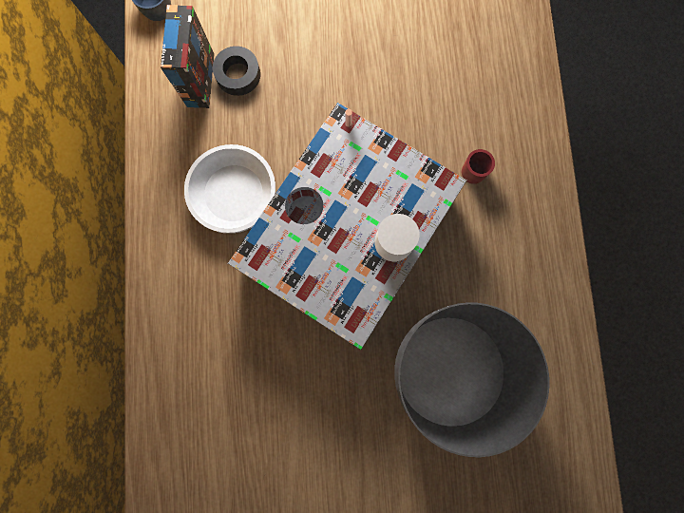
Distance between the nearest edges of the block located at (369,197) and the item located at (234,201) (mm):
8mm
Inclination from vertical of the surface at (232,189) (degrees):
90°
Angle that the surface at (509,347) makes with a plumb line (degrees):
7°
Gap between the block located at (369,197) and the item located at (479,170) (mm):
25mm
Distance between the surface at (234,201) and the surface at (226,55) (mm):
187mm
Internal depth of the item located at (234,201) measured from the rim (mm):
22mm
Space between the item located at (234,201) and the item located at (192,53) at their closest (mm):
64mm
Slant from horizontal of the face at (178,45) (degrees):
0°
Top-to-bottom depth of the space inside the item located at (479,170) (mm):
33mm
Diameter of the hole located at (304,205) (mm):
42mm
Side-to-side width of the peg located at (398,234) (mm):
42mm
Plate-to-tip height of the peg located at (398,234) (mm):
46mm
